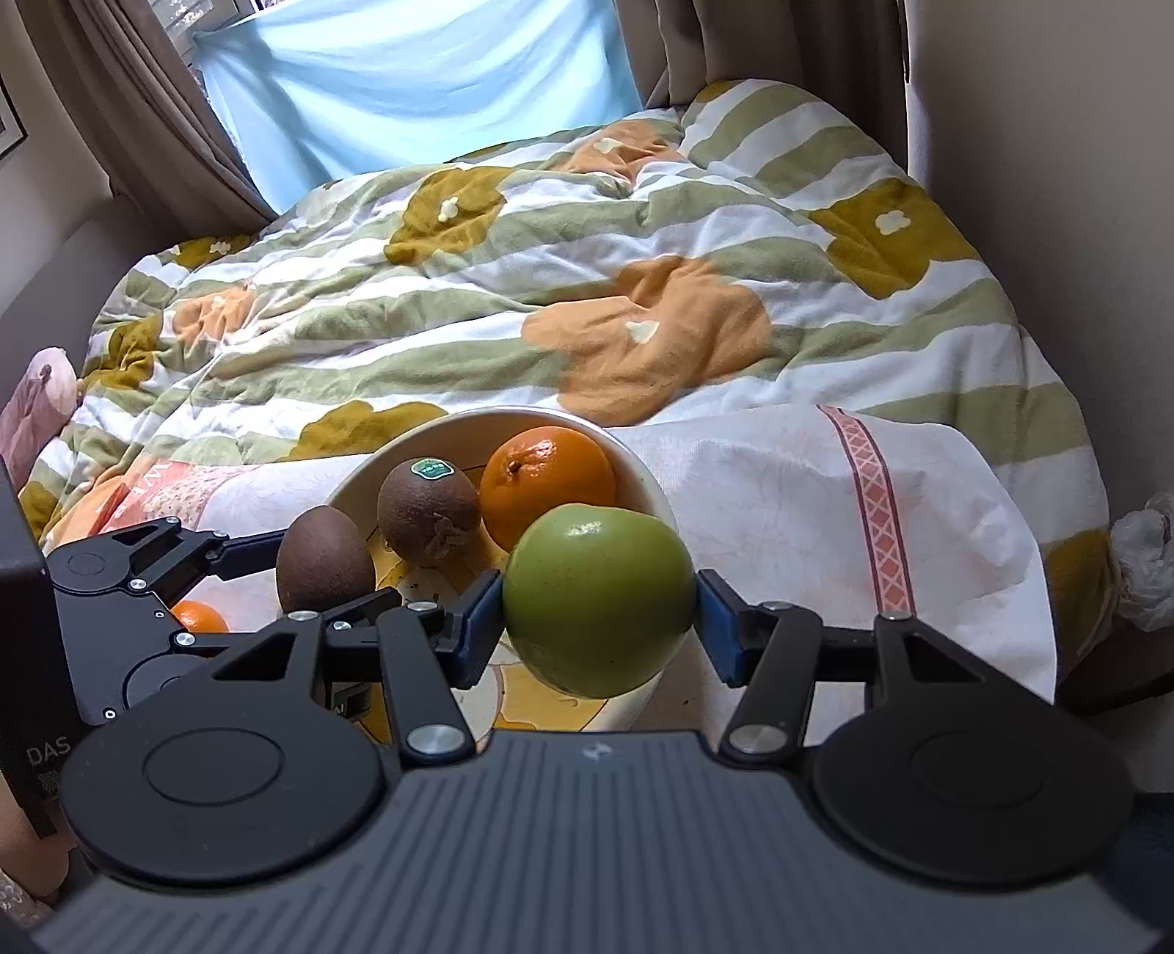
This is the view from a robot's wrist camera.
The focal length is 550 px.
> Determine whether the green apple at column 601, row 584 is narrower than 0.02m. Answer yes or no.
No
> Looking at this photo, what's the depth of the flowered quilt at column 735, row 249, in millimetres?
603mm
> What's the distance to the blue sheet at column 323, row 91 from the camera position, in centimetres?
109.3cm
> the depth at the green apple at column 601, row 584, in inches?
4.5in
